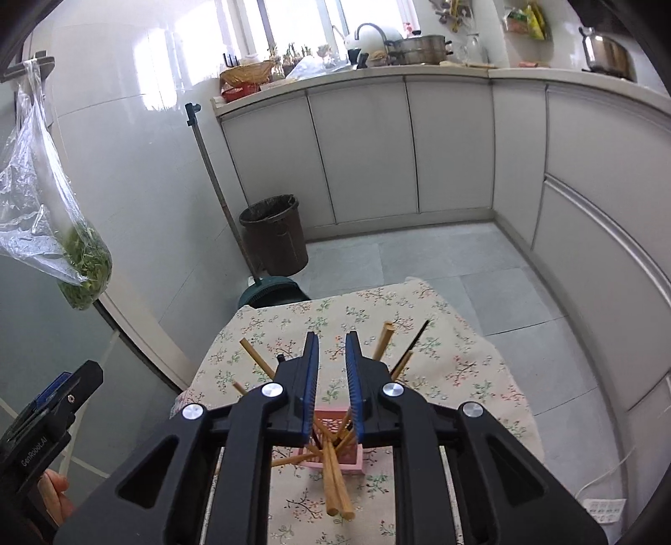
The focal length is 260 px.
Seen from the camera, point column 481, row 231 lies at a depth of one hundred eleven centimetres.
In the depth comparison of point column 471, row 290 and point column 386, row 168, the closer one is point column 471, row 290.
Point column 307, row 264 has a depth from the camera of one hundred eighteen centimetres.
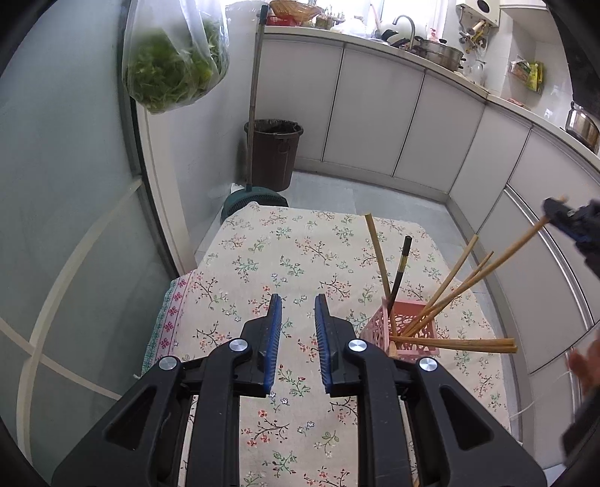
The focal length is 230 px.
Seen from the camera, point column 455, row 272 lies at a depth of twenty-five centimetres.
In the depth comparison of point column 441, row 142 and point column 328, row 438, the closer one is point column 328, row 438.
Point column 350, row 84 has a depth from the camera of eighty-six centimetres.
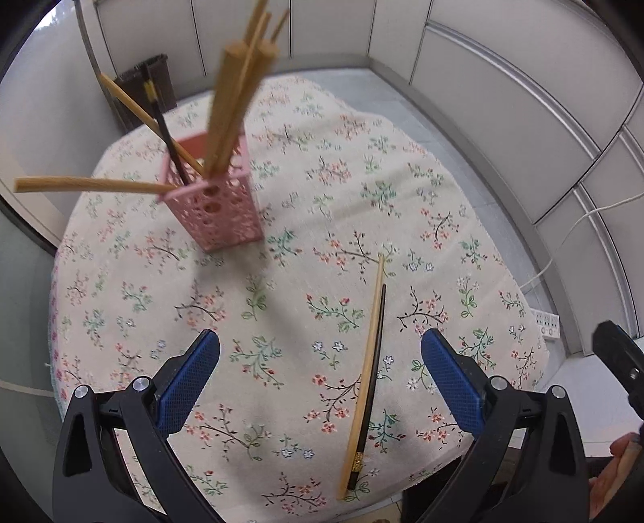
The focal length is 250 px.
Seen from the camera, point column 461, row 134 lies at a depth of sixty-eight centimetres.
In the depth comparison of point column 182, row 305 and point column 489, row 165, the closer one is point column 182, row 305.
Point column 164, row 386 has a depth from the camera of six centimetres.
